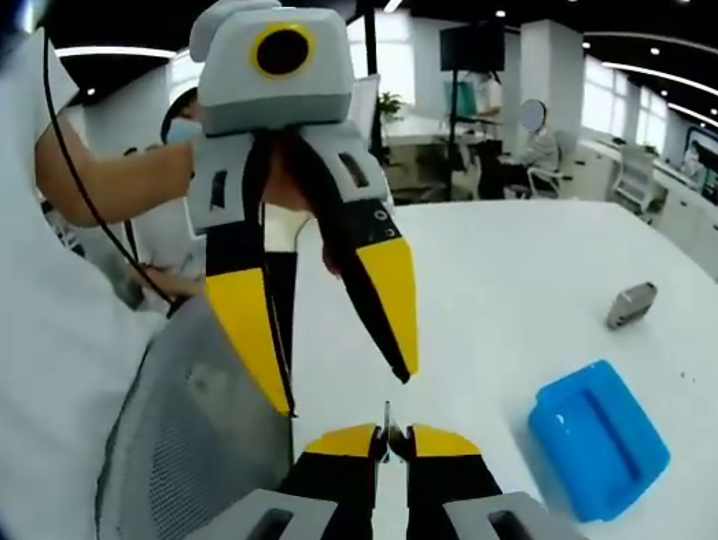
If I'm looking through this camera, how far away is pixel (571, 459)? 17.2 cm
how far between pixel (172, 403) and pixel (571, 459) 37.5 cm
Depth estimate for pixel (337, 172), please. 11.8 cm
